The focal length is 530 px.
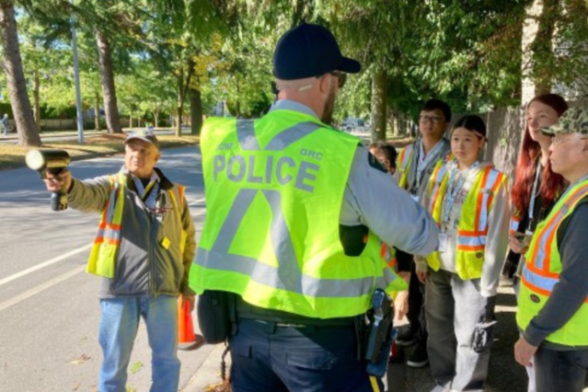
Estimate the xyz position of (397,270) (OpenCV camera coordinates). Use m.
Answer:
(0.76, 0.54, 3.82)

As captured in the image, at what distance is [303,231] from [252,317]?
0.40 m

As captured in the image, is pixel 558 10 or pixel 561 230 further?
pixel 558 10

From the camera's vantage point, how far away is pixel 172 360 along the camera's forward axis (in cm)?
337

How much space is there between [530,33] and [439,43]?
5.36 feet

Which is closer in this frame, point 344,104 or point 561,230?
point 561,230

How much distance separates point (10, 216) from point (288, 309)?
33.3 feet

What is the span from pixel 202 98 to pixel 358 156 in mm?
49293

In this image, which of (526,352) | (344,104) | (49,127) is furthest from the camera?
(49,127)

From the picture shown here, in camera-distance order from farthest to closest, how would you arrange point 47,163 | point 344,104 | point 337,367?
1. point 344,104
2. point 47,163
3. point 337,367

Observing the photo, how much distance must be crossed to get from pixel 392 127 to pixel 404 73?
42157 millimetres

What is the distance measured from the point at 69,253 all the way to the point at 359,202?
23.3 ft

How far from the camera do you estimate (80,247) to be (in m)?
8.34

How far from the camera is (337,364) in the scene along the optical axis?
6.16 feet

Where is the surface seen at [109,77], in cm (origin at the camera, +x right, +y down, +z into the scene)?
(-1013, -653, 3026)

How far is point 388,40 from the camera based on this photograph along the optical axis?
6.10 m

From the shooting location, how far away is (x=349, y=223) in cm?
186

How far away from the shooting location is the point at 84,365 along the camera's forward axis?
4.32 meters

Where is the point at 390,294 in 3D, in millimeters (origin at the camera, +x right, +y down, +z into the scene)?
(429, 434, 2308)

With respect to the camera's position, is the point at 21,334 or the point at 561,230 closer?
the point at 561,230

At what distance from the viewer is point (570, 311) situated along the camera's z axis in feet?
6.80

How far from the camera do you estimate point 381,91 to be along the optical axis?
50.3ft

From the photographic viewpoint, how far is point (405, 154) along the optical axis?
4920 mm
